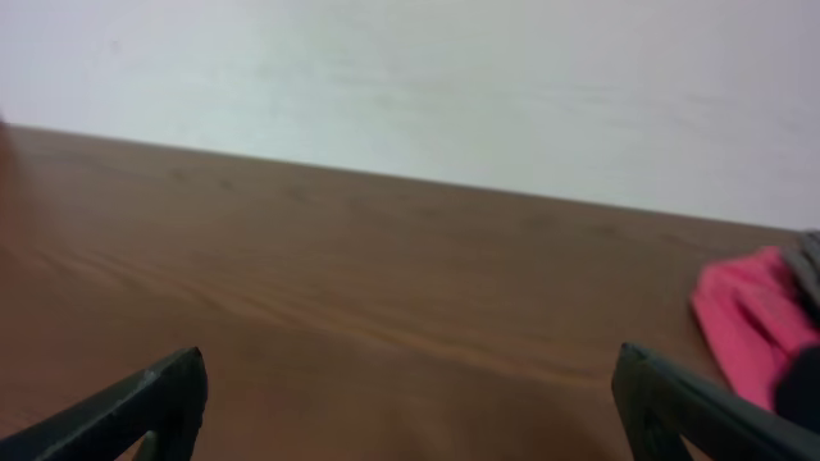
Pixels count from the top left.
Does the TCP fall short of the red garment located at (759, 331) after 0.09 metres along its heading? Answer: yep
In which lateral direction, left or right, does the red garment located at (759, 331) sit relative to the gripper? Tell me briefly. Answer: Pretty sure it's right.
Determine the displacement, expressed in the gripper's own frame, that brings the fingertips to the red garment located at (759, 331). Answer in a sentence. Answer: Go 0.301 metres to the right, 0.155 metres down and 0.215 metres forward.
